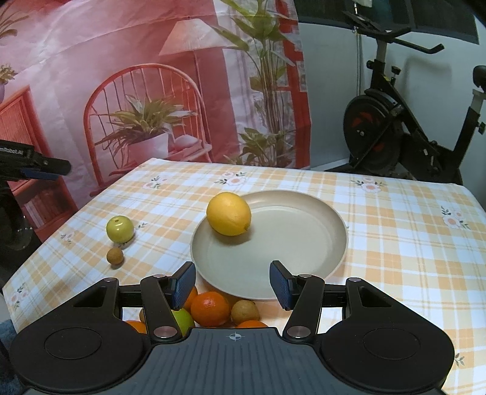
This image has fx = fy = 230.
Compared to the beige plate at pixel <304, 243>, is the green apple at pixel <120, 228> more to the left or to the right in this photo? left
Benchmarked against the exercise bike at pixel <374, 134>, is the small brown fruit at pixel <114, 255> farther or closer from the viewer's standpoint? closer
For the small brown fruit at pixel <114, 255> to end up at the beige plate at pixel <304, 243>, does it shift right or left? right
